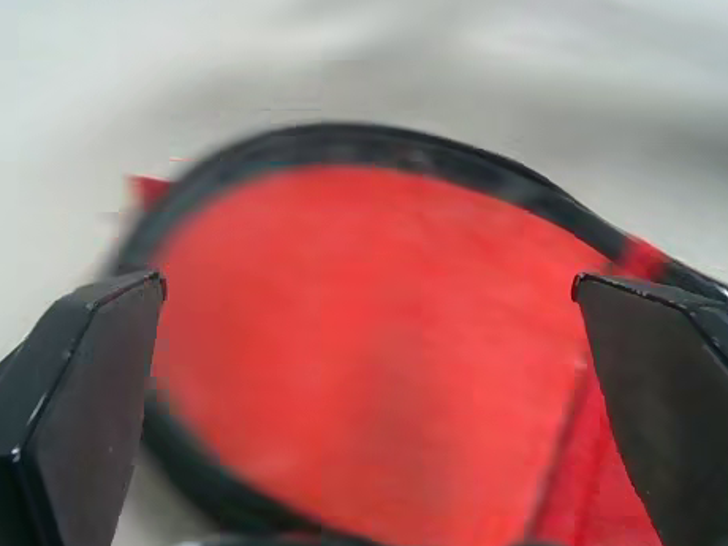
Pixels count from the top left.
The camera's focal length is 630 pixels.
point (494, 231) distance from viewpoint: 0.229 m
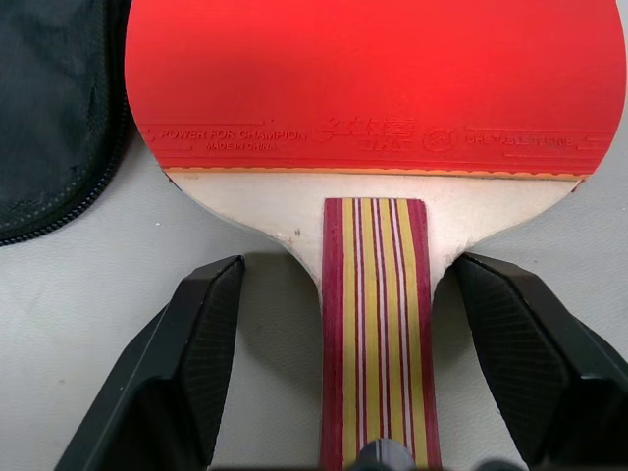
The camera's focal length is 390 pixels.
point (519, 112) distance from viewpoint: 0.094 m
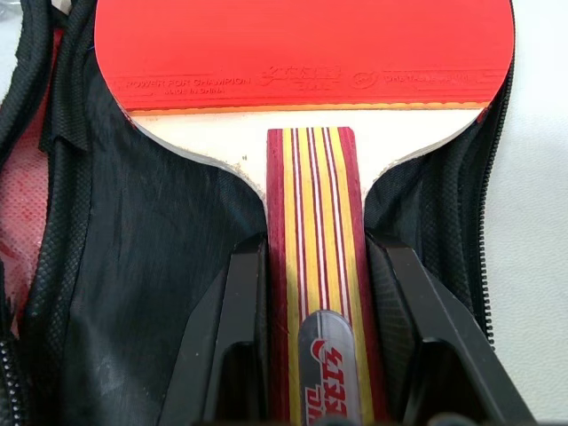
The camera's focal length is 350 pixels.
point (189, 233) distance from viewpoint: 0.114 m
